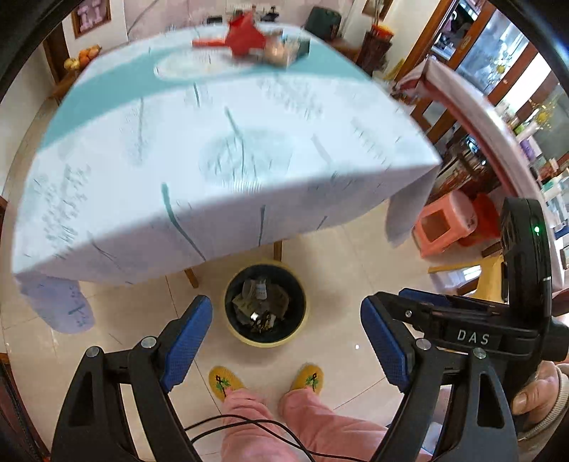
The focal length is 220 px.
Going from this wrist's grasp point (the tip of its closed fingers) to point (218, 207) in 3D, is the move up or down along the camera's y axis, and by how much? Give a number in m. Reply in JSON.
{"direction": "up", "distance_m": 0.065}

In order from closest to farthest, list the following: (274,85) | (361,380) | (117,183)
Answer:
(117,183), (274,85), (361,380)

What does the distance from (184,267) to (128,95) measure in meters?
0.288

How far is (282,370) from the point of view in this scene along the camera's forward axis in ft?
2.296

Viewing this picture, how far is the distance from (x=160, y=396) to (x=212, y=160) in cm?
19.6

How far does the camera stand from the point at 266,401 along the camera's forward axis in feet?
2.111

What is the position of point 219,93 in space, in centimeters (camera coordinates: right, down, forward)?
(-8.5, -19.5, 23.5)

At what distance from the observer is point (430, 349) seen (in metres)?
0.064

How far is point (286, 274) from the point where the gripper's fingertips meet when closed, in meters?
0.498

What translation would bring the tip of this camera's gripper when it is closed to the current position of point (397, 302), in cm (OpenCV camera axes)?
(8.7, 1.2, 1.6)

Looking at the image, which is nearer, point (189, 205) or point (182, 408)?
point (189, 205)

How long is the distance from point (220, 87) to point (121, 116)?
0.144 meters

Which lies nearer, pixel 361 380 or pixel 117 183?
pixel 117 183

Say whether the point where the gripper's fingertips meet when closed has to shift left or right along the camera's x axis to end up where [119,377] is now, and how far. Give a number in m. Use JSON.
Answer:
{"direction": "left", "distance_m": 0.066}

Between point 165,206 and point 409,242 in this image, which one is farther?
point 409,242

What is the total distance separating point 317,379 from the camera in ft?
2.213

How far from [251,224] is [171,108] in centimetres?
18.4

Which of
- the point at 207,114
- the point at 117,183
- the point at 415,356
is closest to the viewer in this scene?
the point at 415,356

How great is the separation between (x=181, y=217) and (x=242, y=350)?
2.201 feet

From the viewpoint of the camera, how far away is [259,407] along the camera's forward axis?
1.624ft

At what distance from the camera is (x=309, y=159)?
0.216 m

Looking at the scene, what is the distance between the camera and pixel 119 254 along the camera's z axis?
180 mm

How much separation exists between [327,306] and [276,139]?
72.4cm

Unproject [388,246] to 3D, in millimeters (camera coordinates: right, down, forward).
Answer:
(503, 28, 973)

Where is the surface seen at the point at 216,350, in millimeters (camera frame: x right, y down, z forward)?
(-238, 390, 688)

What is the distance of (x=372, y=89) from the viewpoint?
12.63 inches

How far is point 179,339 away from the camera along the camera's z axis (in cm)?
7.4
